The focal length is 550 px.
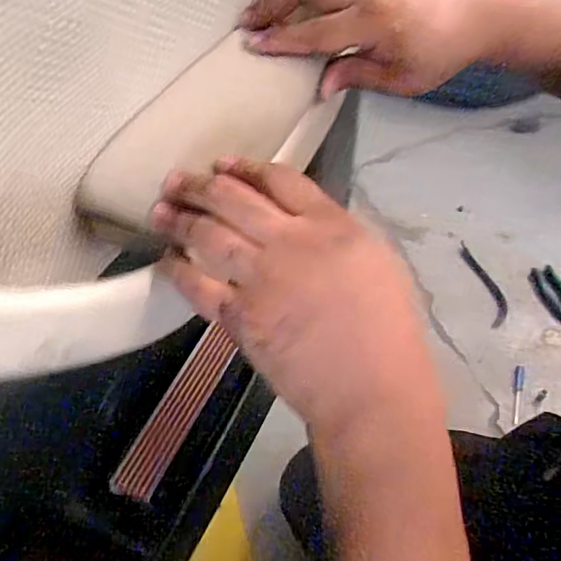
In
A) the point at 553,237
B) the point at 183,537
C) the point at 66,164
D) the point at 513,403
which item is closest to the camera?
the point at 66,164

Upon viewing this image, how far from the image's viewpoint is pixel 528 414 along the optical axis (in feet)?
3.408

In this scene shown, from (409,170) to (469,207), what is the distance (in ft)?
0.622

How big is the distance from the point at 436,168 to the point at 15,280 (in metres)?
1.341

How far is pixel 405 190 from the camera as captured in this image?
1.439 meters

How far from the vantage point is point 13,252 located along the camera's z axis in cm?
28.2

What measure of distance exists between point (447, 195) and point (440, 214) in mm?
65

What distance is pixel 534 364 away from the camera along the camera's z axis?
3.591 ft

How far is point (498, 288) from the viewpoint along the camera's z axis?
1258 millimetres

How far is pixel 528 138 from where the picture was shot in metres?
1.477

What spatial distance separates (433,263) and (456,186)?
10.22 inches

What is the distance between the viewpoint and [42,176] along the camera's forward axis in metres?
0.292

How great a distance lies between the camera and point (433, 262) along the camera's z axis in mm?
1305

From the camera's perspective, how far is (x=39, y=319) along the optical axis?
0.743 ft

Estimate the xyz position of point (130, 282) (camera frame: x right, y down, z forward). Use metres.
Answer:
(-0.076, 0.001, 0.276)

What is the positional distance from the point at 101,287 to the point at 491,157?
1.414 metres

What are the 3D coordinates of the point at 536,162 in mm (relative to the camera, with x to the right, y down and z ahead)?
(668, -307, 1422)

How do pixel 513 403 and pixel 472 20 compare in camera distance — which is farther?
pixel 513 403

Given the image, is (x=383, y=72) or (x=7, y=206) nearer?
(x=7, y=206)

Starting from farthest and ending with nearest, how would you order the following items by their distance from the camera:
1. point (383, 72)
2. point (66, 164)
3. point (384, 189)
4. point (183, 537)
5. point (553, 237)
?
point (384, 189) → point (553, 237) → point (183, 537) → point (383, 72) → point (66, 164)

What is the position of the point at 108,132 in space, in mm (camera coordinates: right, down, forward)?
(-105, -90, 333)

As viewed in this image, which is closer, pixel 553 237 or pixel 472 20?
pixel 472 20

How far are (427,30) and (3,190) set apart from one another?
0.943ft
